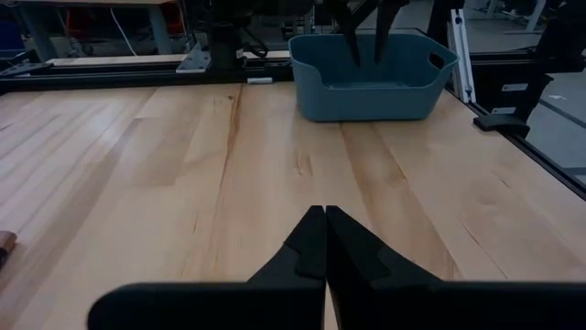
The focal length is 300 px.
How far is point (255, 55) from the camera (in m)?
0.546
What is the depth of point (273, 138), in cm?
36.1
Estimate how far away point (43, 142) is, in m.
0.358
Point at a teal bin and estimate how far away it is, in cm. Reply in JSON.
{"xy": [389, 91], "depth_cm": 36.2}
